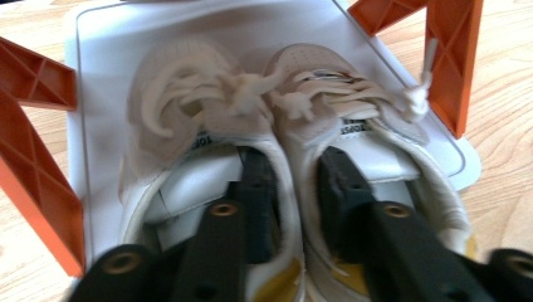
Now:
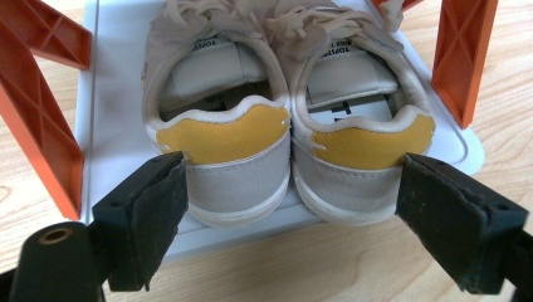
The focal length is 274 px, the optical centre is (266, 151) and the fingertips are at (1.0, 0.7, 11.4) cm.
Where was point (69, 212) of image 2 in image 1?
[74, 268]
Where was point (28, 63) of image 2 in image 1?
[17, 116]
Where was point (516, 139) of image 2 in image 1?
[504, 143]
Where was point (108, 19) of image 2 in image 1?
[91, 54]
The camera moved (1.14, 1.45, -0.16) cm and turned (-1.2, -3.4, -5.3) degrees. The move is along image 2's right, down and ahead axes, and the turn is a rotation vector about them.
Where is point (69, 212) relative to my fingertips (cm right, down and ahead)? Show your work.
Match in image 1: (74, 268)
Lens distortion: small
Corrected for the turn = (74, 268) rotated by (1.2, 3.4, 5.3) degrees = (90, 240)
Parallax in y = 240 - 212 = 28 px
Pixels from centre = 240 - 151 = 89 px
Depth = (focal length * move down - pixels from centre * move ahead) / parallax = (274 * 1.45 - 89 * (-0.16)) / 28 = (397.3 - (-14.24)) / 28 = 411.54 / 28 = 14.7 cm
Right of the camera = (x - centre x) * depth / focal length = (69 - 266) * 14.7 / 274 = -10.6 cm
Down from the camera = (y - centre y) * depth / focal length = (212 - 151) * 14.7 / 274 = 3.3 cm
From the fingertips = (right, down, depth) - fingertips = (-10.6, 3.3, 14.7) - (1.0, 0.7, 11.4) = (-11.6, 2.6, 3.3) cm
Would closing now pinch that exact spot? no
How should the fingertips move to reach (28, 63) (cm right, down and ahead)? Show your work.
Match in image 1: (17, 116)
Lens distortion: small
Corrected for the turn = (17, 116) rotated by (1.2, 3.4, 5.3) degrees = (49, 91)
Parallax in y = 91 - 63 = 28 px
Pixels from centre = 91 - 151 = -60 px
Depth = (focal length * move down - pixels from centre * move ahead) / parallax = (274 * 1.45 - (-60) * (-0.16)) / 28 = (397.3 - 9.6) / 28 = 387.7 / 28 = 13.8 cm
Right of the camera = (x - centre x) * depth / focal length = (28 - 266) * 13.8 / 274 = -12.0 cm
Down from the camera = (y - centre y) * depth / focal length = (63 - 151) * 13.8 / 274 = -4.4 cm
From the fingertips = (right, down, depth) - fingertips = (-12.0, -4.4, 13.8) - (1.0, 0.7, 11.4) = (-13.0, -5.1, 2.4) cm
Would closing now pinch that exact spot? no
